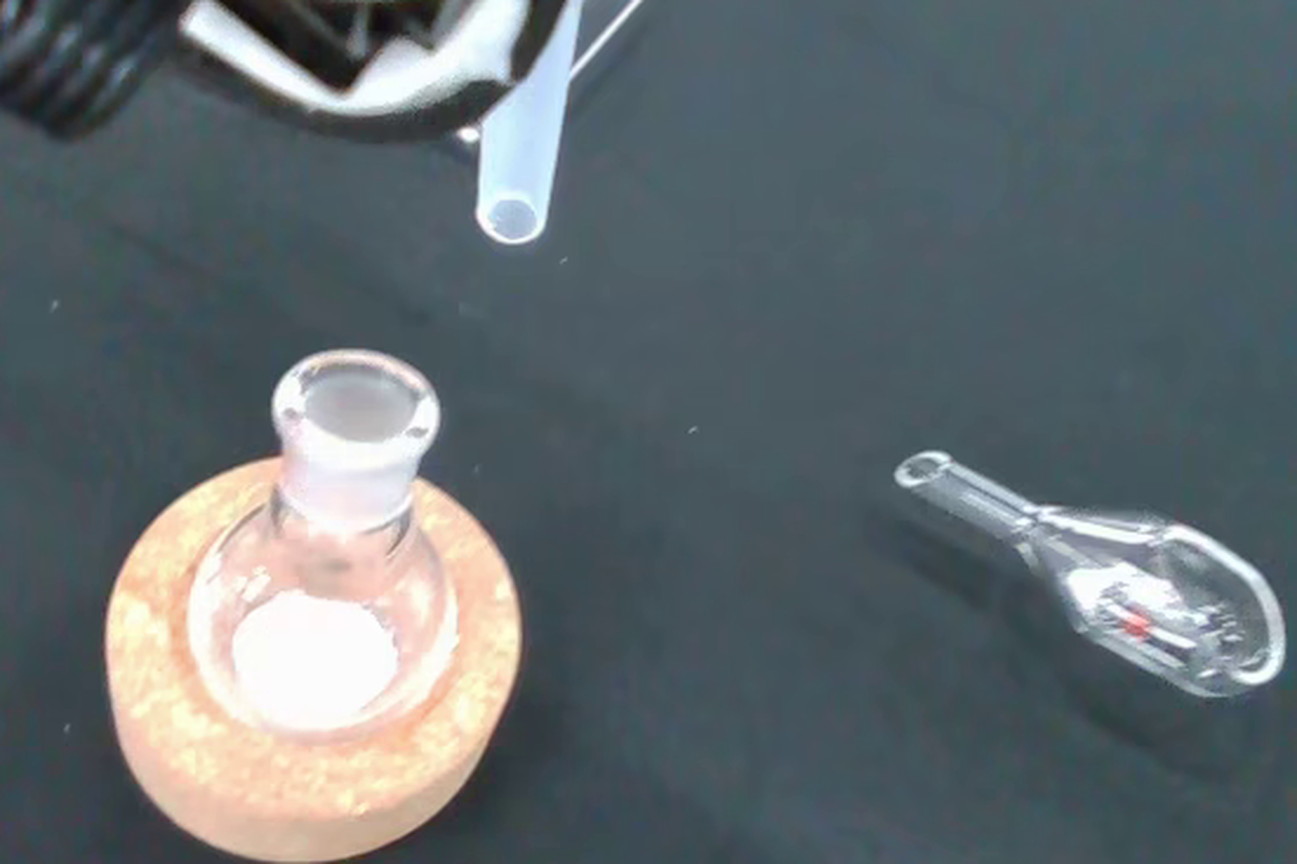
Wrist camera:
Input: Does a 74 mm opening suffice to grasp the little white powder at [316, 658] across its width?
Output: yes
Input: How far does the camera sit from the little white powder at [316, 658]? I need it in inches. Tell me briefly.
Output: From the lens, the little white powder at [316, 658] is about 10.7 in away.
